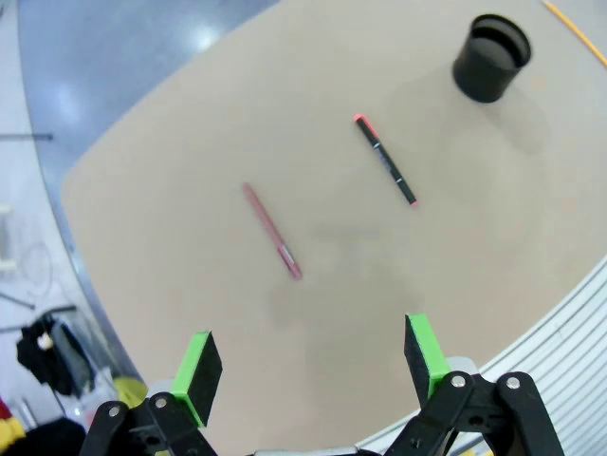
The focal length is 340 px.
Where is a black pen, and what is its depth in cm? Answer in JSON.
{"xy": [361, 121], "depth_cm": 42.1}
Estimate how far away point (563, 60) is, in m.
0.383
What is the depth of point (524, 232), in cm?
38.8
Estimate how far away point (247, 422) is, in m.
0.430
